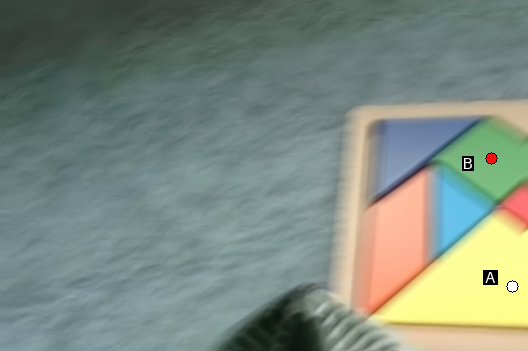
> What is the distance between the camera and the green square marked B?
20.0 centimeters
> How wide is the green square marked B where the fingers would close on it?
3.4 centimeters
